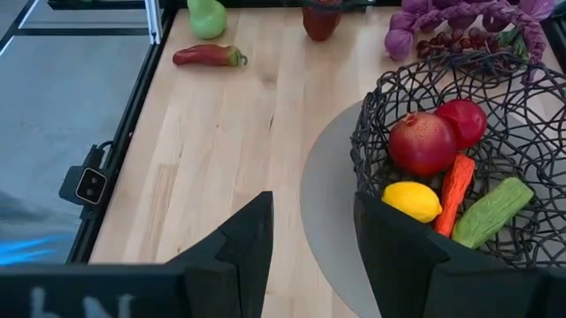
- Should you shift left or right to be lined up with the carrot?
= right
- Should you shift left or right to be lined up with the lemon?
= right
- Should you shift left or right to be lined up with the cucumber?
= right
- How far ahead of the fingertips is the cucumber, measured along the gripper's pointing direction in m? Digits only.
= 0.190
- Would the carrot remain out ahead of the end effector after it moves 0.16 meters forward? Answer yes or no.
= yes
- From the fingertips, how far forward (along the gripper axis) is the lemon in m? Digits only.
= 0.204
